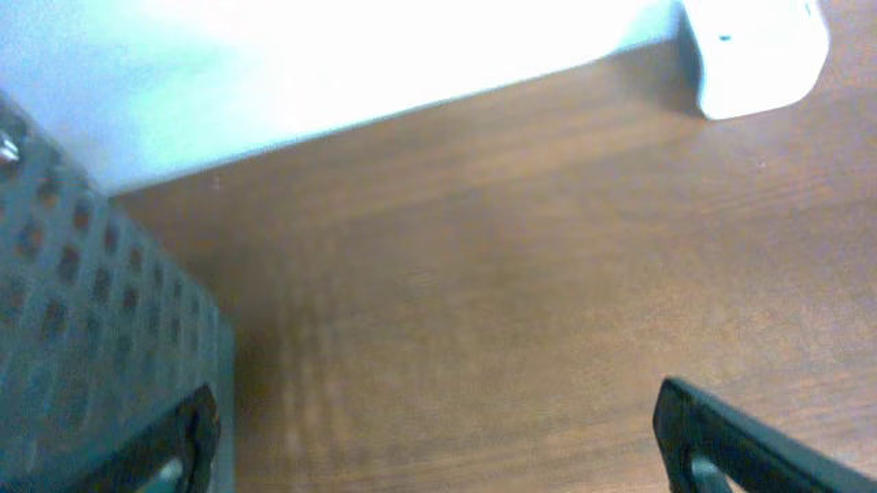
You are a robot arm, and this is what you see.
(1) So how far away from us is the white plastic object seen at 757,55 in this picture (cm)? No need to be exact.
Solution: 38
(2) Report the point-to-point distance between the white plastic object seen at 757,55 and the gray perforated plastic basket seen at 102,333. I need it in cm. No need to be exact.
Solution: 53
